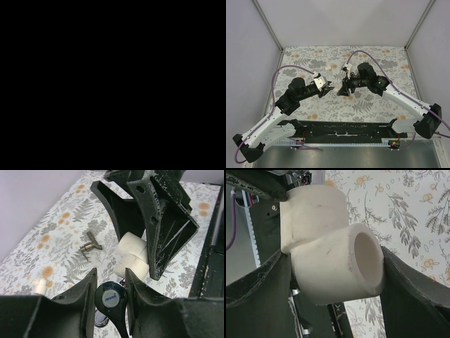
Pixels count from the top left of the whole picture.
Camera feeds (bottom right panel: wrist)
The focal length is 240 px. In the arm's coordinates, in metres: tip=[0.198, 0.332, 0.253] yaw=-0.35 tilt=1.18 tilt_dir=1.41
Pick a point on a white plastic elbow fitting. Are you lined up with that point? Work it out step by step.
White plastic elbow fitting: pixel (330, 248)
Where the gripper would land if lowered straight down: (334, 252)
Offset right in the image: about 0.016 m
Offset up in the image: about -0.004 m
Image right, in the arm's axes = (cos(yaw), sin(yaw)) = (cos(-0.35), sin(-0.35)) = (0.939, -0.343)
Image up, in the arm's axes = (-sin(yaw), cos(yaw)) = (0.343, 0.939)
Move = offset right * image right + offset up * image up = 0.016 * (0.939, -0.343) + (-0.004) * (0.343, 0.939) = (0.014, -0.009) m
Target = tip + move = (0.198, 0.332) + (0.014, -0.009) = (0.212, 0.323) m
Distance to move = sqrt(0.014^2 + (-0.009)^2) = 0.017 m
Lined up (within 0.02 m)? 0.017 < 0.02, so yes
